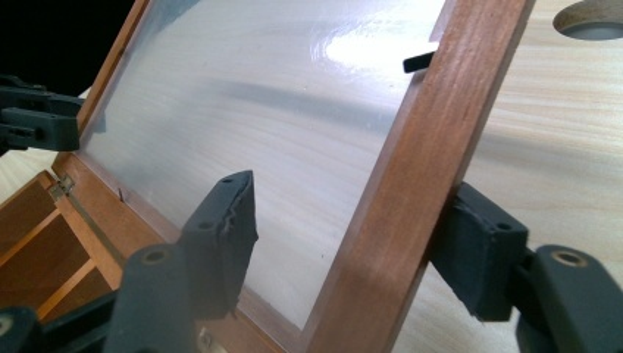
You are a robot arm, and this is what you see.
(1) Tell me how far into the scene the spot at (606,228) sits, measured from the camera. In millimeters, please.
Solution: Estimated at 130 millimeters.
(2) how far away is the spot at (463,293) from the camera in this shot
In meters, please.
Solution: That's 0.08 meters.
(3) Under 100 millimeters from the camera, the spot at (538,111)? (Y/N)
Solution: N.
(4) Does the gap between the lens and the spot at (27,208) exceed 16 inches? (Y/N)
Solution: N.
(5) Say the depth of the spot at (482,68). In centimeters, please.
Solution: The spot at (482,68) sits about 7 centimeters away.
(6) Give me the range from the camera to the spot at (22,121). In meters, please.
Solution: About 0.20 meters.
